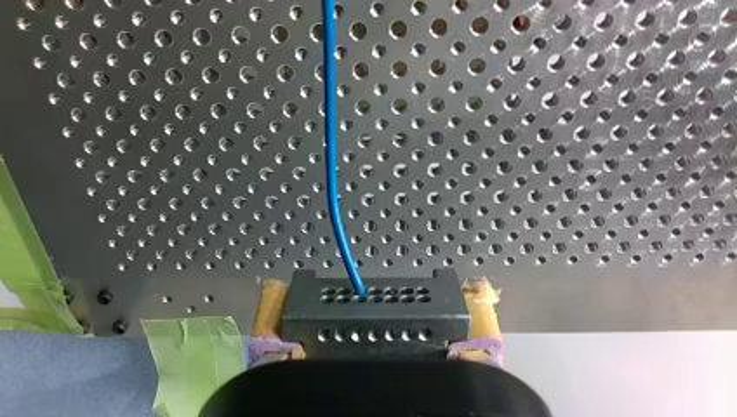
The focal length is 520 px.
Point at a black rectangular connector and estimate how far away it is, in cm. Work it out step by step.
Location: (374, 317)
Endpoints: (282, 313), (466, 313)
Span in pixels = 466 - 282 = 184 px
True span: about 3.6 cm
Depth = focal length * true span / span in pixels = 520 * 3.6 / 184 = 10.2 cm
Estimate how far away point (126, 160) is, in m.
0.308
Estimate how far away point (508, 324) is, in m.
0.378
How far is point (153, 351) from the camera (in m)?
0.401
